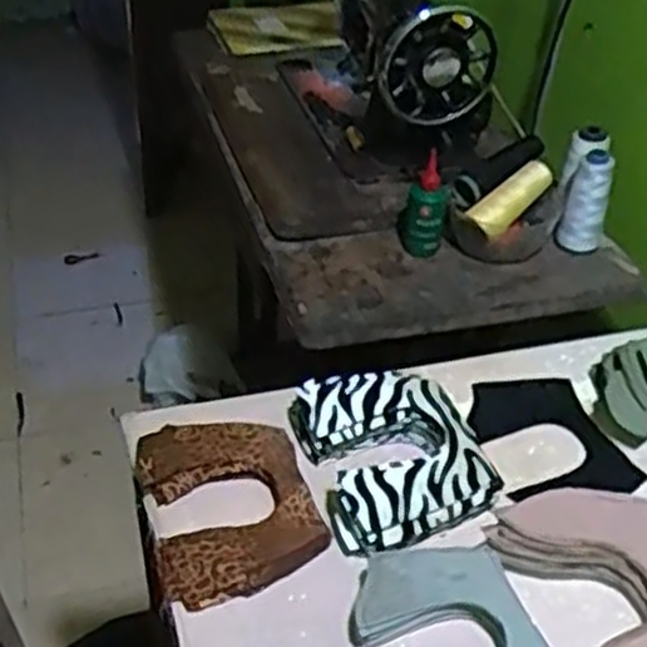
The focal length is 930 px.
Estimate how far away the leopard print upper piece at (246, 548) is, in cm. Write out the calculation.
Edge pixels: (149, 536), (330, 536)
Actual size ≈ 14.7 cm
Size in pixels = 330 − 149 = 181 px
Depth = focal length × actual size ÷ size in pixels = 930 × 14.7 ÷ 181 = 75.5 cm
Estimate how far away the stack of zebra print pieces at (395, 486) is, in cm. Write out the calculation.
Edge pixels: (351, 373), (420, 542)
Actual size ≈ 15.0 cm
Size in pixels = √((420 − 351)² + (542 − 373)²) = 183 px
Depth = focal length × actual size ÷ size in pixels = 930 × 15.0 ÷ 183 = 76.2 cm
